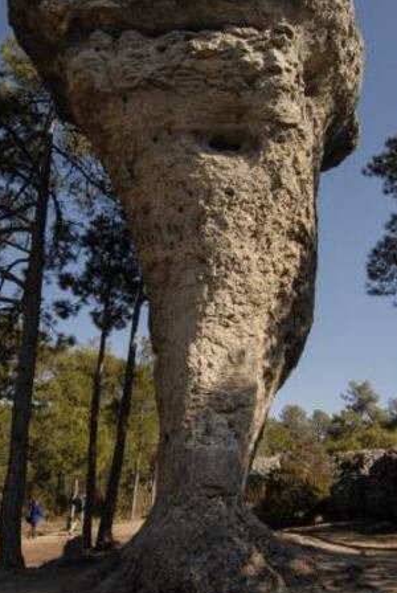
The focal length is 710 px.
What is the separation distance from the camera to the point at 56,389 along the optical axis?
28.1 meters

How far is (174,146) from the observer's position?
10.5m

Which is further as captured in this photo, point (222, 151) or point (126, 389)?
point (126, 389)

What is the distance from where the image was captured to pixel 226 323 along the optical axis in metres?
9.92

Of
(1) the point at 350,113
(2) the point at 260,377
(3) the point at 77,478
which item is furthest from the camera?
(3) the point at 77,478

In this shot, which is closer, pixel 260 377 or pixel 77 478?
pixel 260 377

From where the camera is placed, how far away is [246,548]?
326 inches

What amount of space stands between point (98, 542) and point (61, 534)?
28.8ft

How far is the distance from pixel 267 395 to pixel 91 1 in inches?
265

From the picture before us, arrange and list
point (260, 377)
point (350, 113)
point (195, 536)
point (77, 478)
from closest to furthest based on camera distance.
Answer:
1. point (195, 536)
2. point (260, 377)
3. point (350, 113)
4. point (77, 478)

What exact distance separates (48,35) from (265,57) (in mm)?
3674

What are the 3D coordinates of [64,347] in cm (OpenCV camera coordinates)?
(-285, 108, 1500)

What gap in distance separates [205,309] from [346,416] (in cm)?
3386

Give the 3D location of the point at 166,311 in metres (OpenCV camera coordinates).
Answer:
(-0.48, 0.22, 10.36)

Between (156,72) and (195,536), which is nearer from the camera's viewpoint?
(195,536)

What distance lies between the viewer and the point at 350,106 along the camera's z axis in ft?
42.6

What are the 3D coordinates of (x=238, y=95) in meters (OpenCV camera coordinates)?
(0.61, -3.04, 10.55)

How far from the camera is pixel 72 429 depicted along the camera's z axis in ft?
93.8

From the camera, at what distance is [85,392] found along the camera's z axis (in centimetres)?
2921

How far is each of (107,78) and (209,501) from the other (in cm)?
639

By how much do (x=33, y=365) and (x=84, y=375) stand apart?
685 inches

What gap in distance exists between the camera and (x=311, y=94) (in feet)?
38.5

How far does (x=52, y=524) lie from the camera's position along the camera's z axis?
28.2 meters
